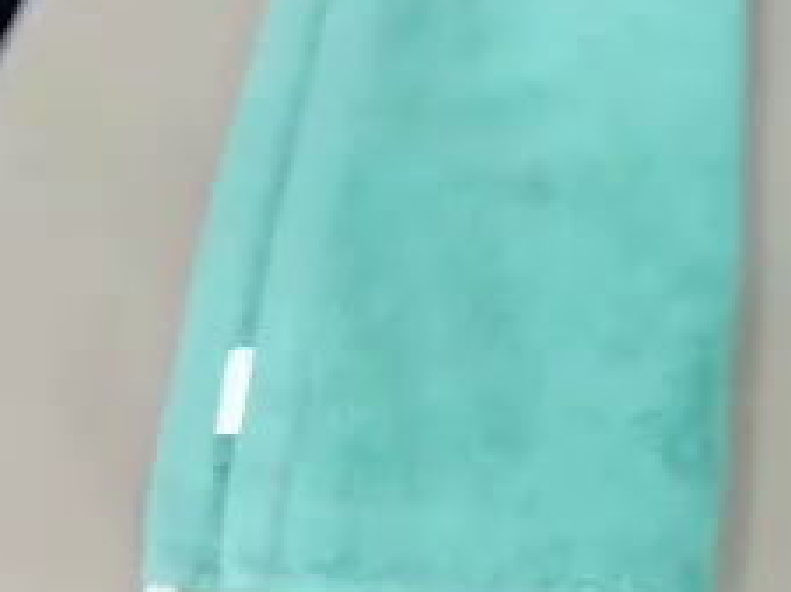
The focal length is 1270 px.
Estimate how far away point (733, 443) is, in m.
0.414
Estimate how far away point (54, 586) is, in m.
0.383
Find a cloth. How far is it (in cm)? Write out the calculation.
Pixel: (453, 390)
Opposite edges: (217, 183), (740, 232)
Apparent size = √((740 − 217)² + (232 − 183)²) = 525 px
Actual size ≈ 18.8 cm
Distance = focal length × actual size ÷ apparent size = 1270 × 18.8 ÷ 525 = 45.5 cm
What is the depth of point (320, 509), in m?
0.397
